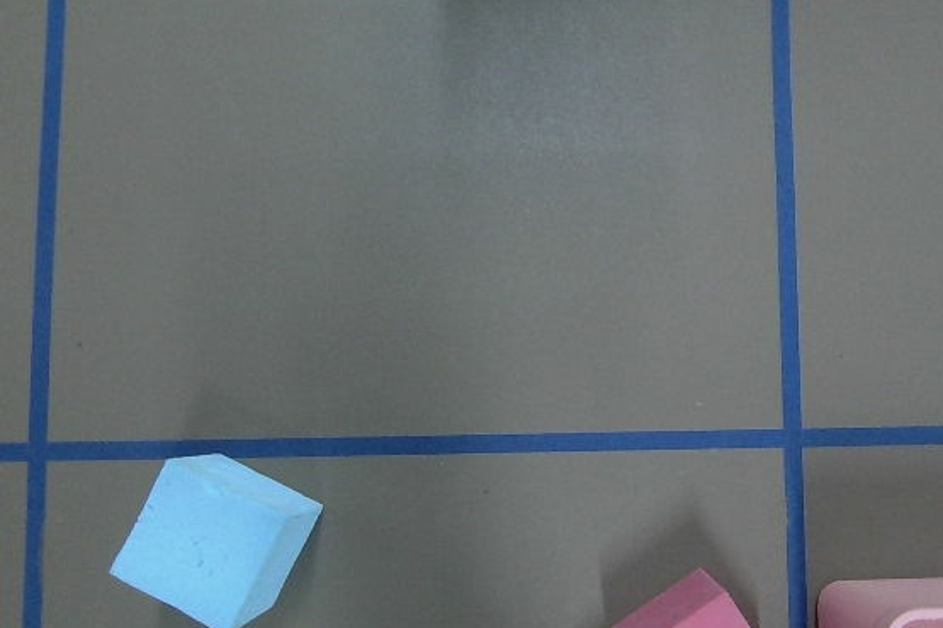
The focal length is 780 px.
* **the lone blue block at pixel (216, 540) observed depth:** 35.6 cm.
* **the lone blue block at pixel (216, 540) width estimate:** 7.8 cm.
